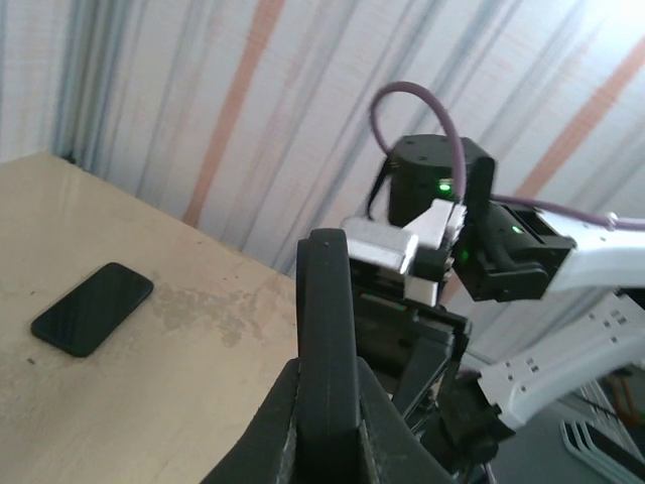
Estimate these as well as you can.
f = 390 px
Which of these two is further from the camera: the spot at pixel column 481, row 274, the spot at pixel column 314, row 438?
Answer:
spot at pixel column 481, row 274
Which of these two is further from the camera: the spot at pixel column 71, row 385, the spot at pixel column 351, row 21?
Answer:
spot at pixel column 351, row 21
How far does the spot at pixel column 96, row 188 lie from the point of view of this shot in mm? Roughly is fine. Just the number.
Answer:
694
Find the distance between the spot at pixel column 534, row 119 and the camera. (Unit: mm) Roughly is fine. Just the number.
Answer:
629
